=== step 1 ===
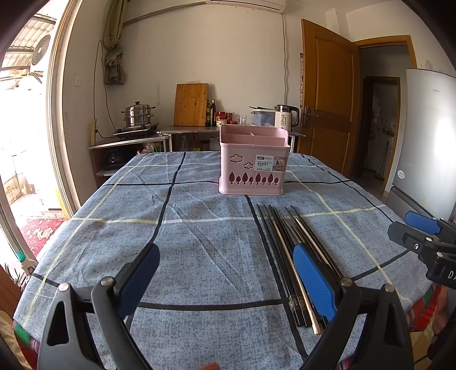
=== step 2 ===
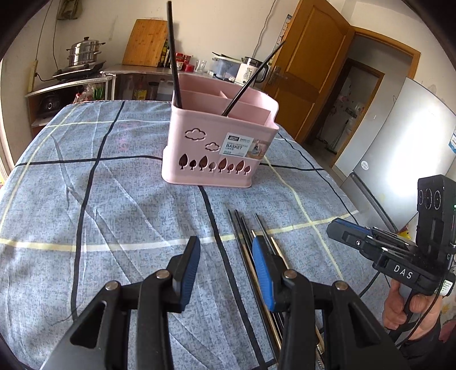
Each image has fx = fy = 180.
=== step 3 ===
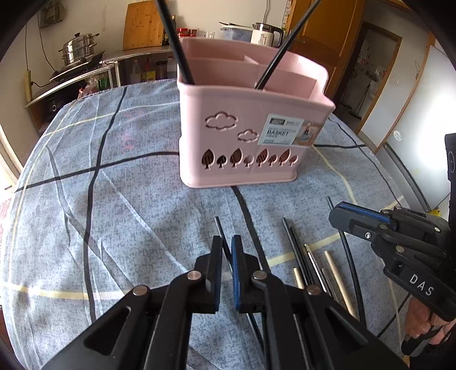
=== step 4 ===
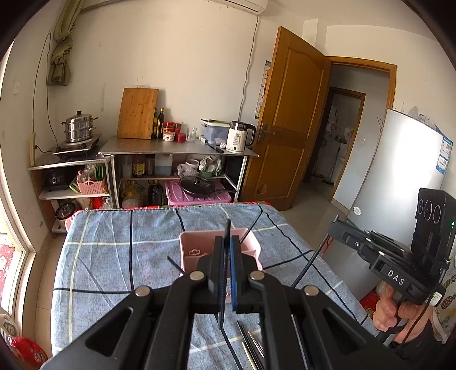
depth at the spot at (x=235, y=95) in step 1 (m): 1.53
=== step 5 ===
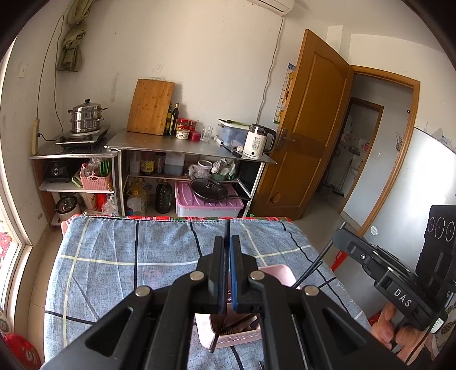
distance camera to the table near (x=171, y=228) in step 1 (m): 0.26
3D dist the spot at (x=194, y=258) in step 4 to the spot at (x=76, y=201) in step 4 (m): 1.46
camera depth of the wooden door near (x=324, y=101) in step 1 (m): 1.29
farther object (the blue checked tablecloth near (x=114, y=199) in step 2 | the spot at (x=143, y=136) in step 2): spot at (x=143, y=136) in step 2
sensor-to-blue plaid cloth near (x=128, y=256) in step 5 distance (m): 0.35
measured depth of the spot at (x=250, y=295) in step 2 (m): 0.16
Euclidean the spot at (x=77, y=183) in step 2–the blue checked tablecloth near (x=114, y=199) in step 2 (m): 0.07
